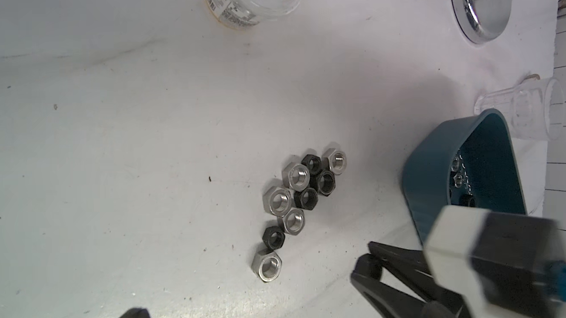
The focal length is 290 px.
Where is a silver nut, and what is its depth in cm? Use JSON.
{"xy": [268, 263], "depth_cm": 26.3}
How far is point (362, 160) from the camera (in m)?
0.329
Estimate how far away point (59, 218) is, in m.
0.184
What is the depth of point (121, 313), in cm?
20.4
